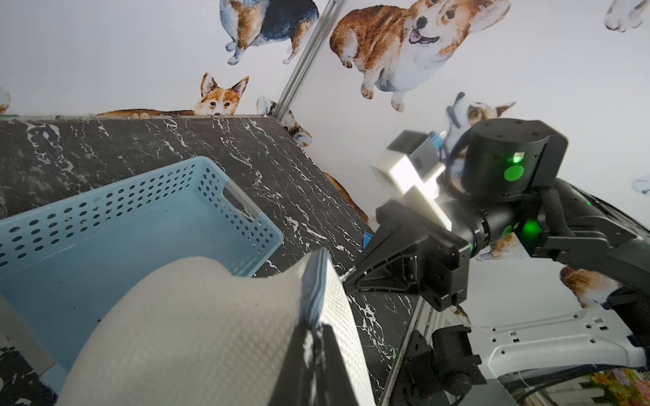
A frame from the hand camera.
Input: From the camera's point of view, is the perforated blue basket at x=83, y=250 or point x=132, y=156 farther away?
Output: point x=132, y=156
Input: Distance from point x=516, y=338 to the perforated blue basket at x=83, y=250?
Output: 0.667 meters
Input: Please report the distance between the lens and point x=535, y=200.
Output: 0.268 meters
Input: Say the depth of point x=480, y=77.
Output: 0.589 meters
